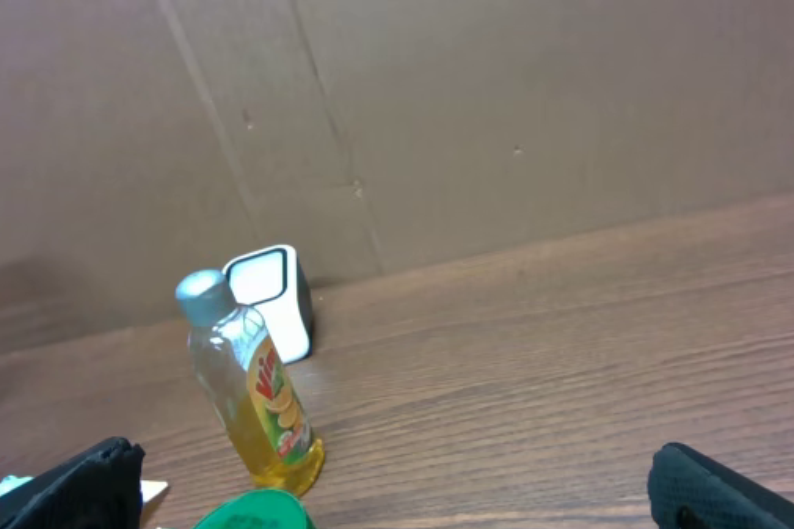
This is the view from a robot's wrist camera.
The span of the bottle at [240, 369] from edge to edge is 50 millimetres.
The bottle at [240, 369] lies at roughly 315 millimetres from the camera.
